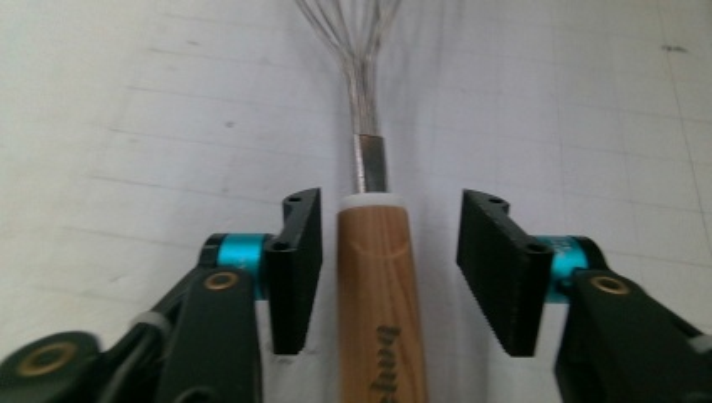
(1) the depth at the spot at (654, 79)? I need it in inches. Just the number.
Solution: 5.9
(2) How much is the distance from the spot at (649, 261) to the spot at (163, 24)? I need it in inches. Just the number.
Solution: 8.4
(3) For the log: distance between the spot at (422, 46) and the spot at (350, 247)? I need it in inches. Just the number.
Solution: 4.3
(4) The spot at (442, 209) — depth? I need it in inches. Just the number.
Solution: 5.1
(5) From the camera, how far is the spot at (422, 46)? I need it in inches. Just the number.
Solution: 6.2
